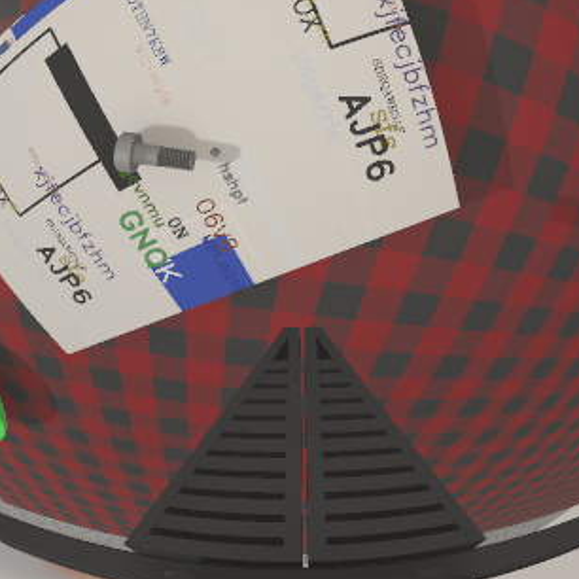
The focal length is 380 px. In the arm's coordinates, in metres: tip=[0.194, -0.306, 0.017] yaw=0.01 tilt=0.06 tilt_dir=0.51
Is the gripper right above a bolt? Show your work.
Bolt: pixel (146, 154)
Spot straight below the gripper: (292, 226)
Gap right in the image ≈ -0.052 m
Gap up in the image ≈ 0.039 m
Image right, in the arm's axes = (cos(yaw), sin(yaw)) = (cos(0.01), sin(0.01)) = (1.000, 0.010)
Image up, in the arm's axes = (-sin(yaw), cos(yaw)) = (-0.010, 1.000)
Move = gap right × image right + gap up × image up = -0.052 × (1.000, 0.010) + 0.039 × (-0.010, 1.000) = (-0.052, 0.038) m
New position = tip + move = (0.194, -0.306) + (-0.052, 0.038) = (0.142, -0.268) m
Length of the move = √((-0.052)² + 0.038²) = 0.064 m
Lined up (within 0.02 m)? 0.064 ≥ 0.02, so no
